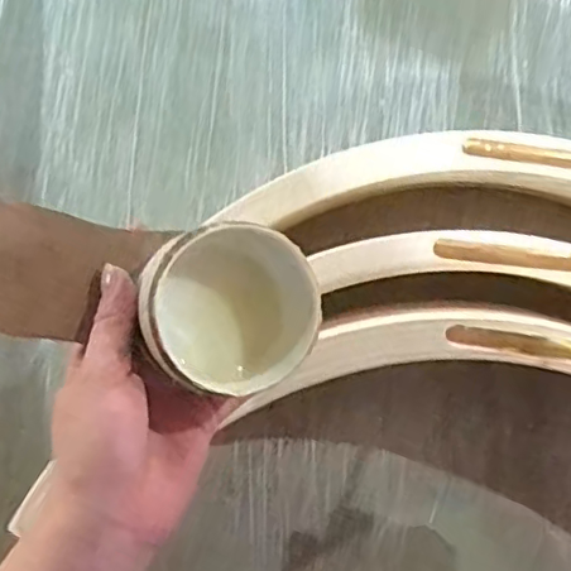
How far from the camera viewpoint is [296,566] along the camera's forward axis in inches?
18.06

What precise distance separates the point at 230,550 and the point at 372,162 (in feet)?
0.857

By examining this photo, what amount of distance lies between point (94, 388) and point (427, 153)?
24.8 centimetres

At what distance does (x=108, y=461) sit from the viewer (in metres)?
0.308

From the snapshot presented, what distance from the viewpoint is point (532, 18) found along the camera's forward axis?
57.4cm

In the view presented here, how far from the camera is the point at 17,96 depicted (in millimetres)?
565

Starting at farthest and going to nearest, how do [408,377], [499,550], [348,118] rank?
[348,118], [408,377], [499,550]

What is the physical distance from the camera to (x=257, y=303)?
0.366 m

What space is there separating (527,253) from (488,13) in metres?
0.255

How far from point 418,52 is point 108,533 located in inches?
17.07

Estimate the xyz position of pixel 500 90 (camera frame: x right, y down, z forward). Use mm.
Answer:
(169, -153, 555)

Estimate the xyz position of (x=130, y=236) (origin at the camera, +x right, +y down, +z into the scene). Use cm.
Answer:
(-7.7, -2.4, 35.7)

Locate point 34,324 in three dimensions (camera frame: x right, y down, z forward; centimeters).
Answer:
(-11.9, 1.8, 34.1)

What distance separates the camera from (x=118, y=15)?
1.933ft

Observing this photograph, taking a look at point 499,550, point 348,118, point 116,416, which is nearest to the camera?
point 116,416

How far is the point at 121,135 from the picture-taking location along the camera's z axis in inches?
21.88

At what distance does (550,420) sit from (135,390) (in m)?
0.293

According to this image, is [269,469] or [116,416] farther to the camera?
[269,469]

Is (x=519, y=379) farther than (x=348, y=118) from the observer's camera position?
No

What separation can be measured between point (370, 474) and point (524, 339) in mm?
139

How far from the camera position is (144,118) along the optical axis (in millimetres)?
562

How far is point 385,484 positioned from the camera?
47.0 cm

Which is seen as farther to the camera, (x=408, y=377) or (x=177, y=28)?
(x=177, y=28)
